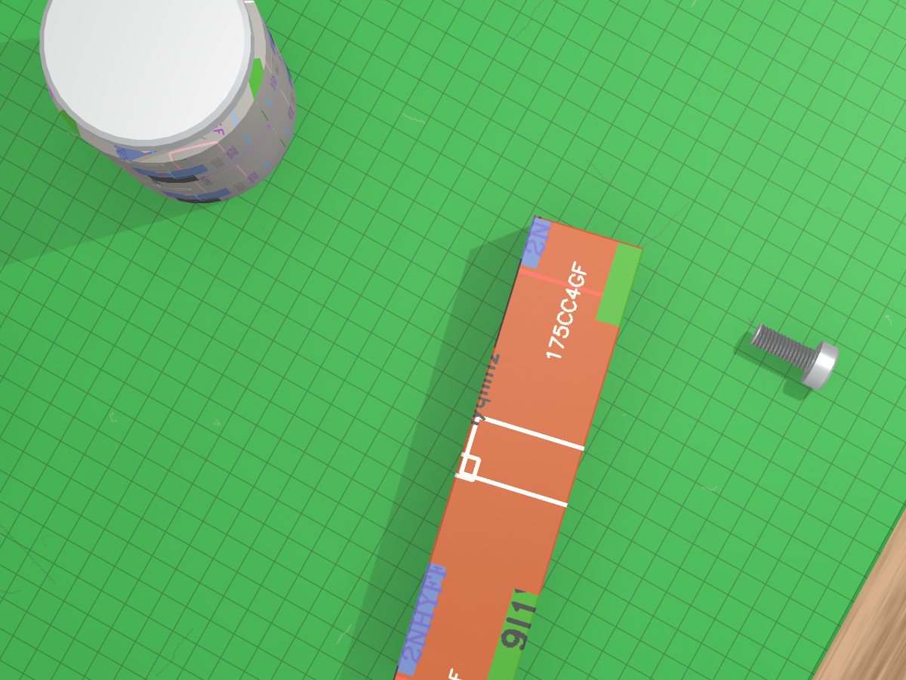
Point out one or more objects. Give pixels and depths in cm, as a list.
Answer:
- bolt (799, 355): 78.5 cm

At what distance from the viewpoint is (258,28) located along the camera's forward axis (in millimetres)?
679

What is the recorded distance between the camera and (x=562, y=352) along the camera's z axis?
29.94 inches

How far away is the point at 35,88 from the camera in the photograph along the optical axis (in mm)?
806

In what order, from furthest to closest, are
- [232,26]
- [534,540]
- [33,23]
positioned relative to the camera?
[33,23] → [534,540] → [232,26]

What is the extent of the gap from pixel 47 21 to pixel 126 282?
0.538 feet

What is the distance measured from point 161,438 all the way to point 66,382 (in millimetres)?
46

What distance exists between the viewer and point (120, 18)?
661 millimetres

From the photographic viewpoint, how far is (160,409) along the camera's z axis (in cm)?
79.9

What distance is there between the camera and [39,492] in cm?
79.8

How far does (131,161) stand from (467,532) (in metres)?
0.197

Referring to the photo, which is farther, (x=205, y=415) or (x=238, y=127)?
(x=205, y=415)

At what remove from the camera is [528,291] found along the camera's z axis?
2.499 feet

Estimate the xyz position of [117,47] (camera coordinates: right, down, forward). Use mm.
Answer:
(-114, -99, 661)

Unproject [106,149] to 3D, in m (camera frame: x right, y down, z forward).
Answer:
(-0.121, -0.066, 0.678)

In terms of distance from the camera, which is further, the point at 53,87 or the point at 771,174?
the point at 771,174

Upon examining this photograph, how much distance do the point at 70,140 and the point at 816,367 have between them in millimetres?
319

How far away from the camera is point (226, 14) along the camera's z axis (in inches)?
26.02
